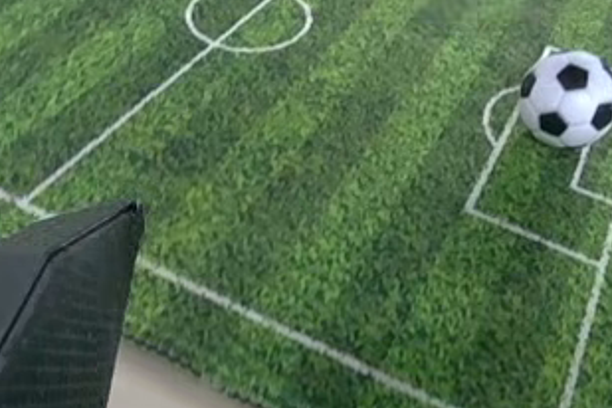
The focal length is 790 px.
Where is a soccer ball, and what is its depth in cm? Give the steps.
Position in the image: (569, 102)
Endpoints: (569, 52), (569, 147)
Size in the image = 147 - 52 = 95 px
Actual size ~ 2.1 cm
Distance = focal length * actual size / size in the image = 790 * 2.1 / 95 = 17.5 cm
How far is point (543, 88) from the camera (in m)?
0.175
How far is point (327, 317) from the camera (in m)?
0.134
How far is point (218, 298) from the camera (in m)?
0.135
